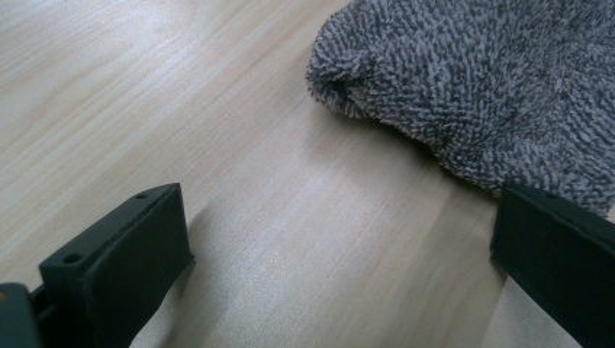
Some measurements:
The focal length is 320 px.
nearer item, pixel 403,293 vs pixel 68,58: pixel 403,293
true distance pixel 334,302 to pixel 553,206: 2.4 inches
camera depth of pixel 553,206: 2.8 inches
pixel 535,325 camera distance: 3.6 inches
